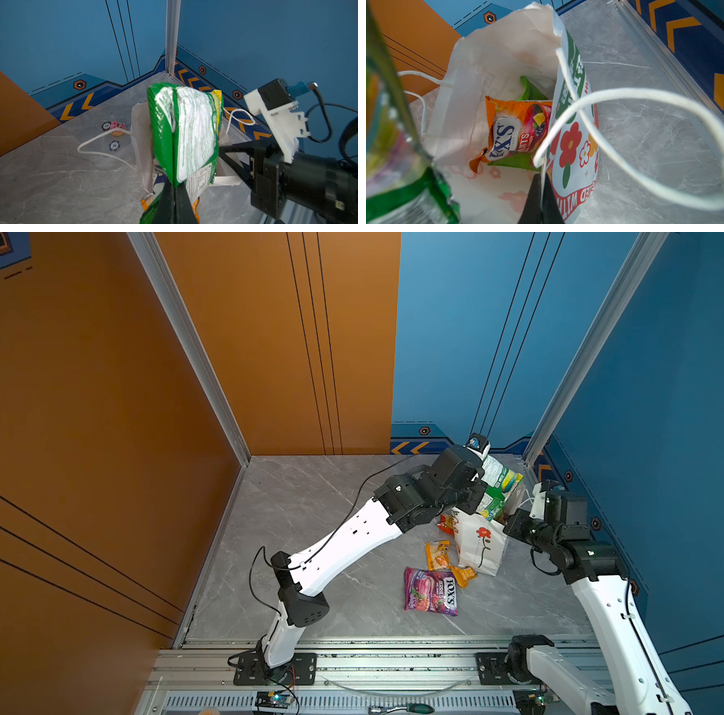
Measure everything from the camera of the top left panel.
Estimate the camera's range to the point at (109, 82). around 58 centimetres
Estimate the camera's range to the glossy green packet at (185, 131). around 8 centimetres
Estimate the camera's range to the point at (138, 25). around 51 centimetres
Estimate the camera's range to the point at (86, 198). around 38 centimetres
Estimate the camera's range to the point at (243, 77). around 48 centimetres
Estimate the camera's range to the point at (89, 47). around 44 centimetres
